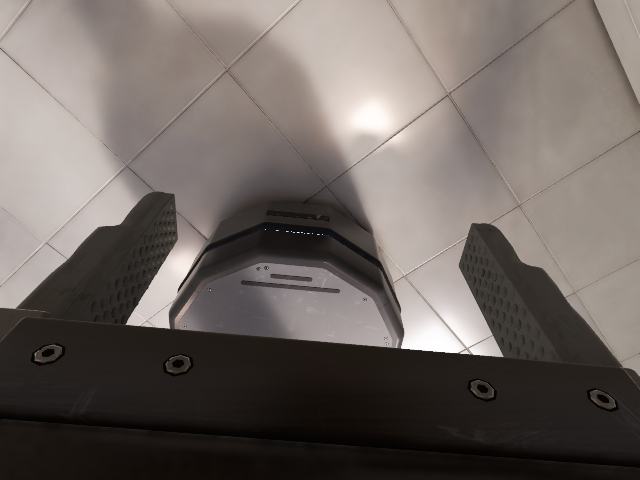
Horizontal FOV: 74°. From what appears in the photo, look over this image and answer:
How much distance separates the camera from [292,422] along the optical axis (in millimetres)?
62

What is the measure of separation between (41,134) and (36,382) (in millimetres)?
1106

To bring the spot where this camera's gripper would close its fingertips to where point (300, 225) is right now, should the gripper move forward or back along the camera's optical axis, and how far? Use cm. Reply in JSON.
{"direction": "forward", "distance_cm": 73.0}

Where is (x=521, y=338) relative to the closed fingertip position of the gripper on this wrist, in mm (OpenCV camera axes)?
(54, 30, -47)

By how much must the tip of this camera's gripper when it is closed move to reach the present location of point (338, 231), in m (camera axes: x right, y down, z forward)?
(0.039, -0.015, 0.758)

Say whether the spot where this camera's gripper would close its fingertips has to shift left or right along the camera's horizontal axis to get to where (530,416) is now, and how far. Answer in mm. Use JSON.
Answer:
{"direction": "right", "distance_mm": 32}

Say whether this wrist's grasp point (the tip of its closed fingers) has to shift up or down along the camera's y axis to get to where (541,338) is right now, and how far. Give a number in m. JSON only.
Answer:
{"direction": "down", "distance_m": 0.029}

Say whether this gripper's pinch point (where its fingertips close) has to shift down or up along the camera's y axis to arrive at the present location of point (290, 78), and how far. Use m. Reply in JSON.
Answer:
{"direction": "up", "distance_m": 0.337}

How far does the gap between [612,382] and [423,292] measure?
1118mm

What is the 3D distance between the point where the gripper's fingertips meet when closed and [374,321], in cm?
74.7

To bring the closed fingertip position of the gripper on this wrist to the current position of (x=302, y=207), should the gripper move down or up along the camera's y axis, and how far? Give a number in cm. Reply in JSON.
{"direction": "up", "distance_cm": 7.1}

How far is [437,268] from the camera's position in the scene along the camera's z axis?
112.5cm

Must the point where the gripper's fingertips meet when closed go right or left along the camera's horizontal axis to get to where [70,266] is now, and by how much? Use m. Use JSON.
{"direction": "left", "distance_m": 0.066}

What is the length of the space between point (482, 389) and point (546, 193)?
42.66 inches

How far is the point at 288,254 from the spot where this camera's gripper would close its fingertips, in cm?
65.2

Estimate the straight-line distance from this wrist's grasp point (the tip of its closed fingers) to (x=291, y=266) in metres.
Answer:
0.659

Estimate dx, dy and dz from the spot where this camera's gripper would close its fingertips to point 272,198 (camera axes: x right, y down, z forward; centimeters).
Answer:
(-11.6, -9.7, 86.9)

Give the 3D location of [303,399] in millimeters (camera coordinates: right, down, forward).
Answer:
(-3, 25, 66)

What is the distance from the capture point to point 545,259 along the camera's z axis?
1.106 metres

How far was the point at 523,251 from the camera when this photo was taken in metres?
1.095
